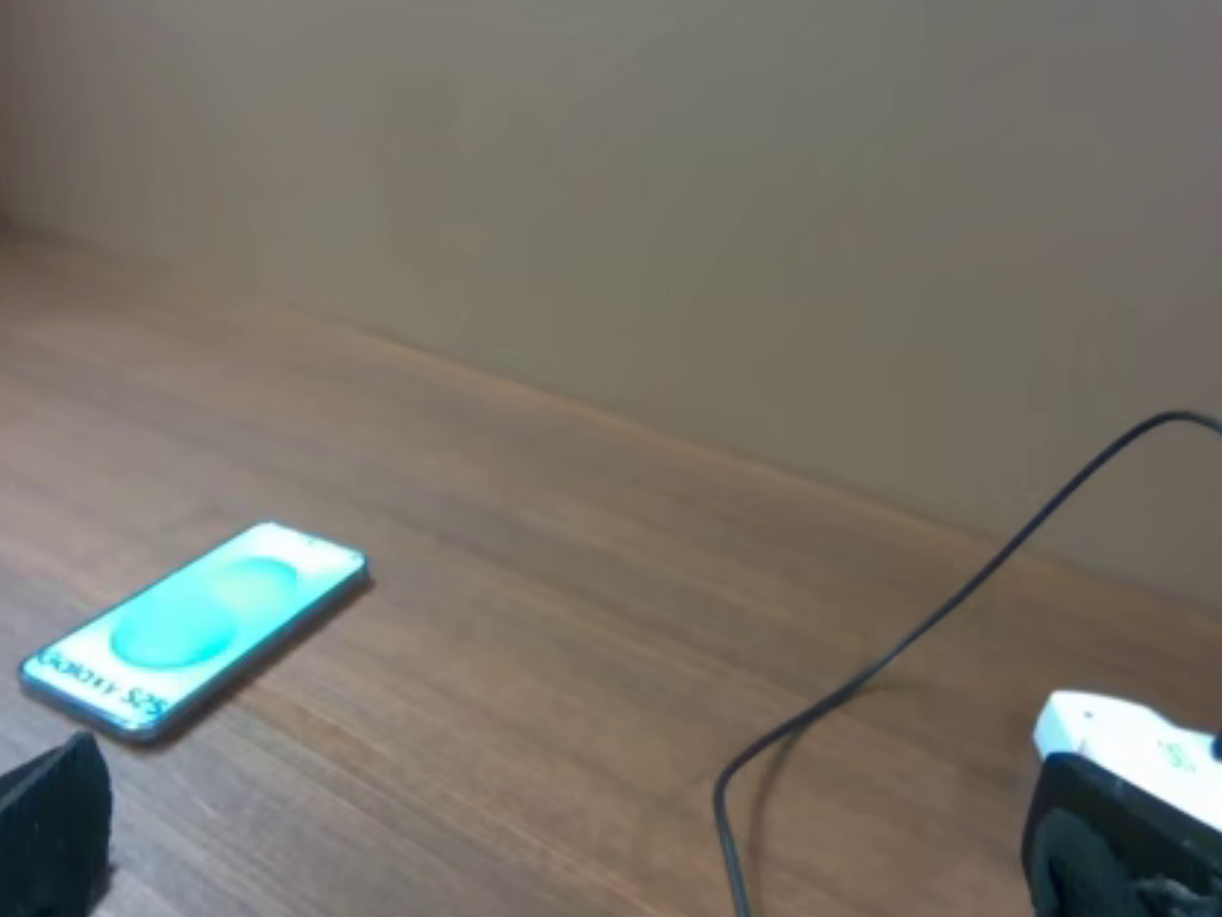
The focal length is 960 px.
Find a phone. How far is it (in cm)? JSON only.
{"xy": [151, 656], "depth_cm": 37.5}
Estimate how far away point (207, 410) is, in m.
0.609
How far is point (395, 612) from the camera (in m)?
0.438
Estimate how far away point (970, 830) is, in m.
0.356
